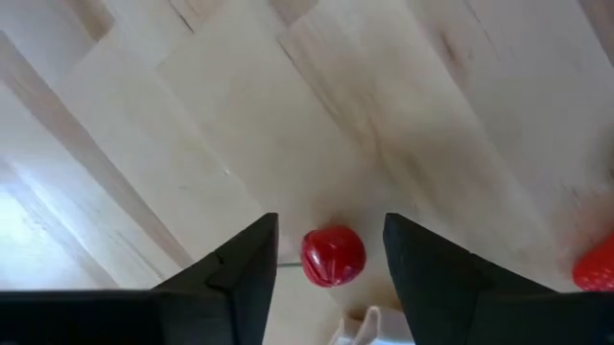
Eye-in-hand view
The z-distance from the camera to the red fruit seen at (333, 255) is 0.12 m.
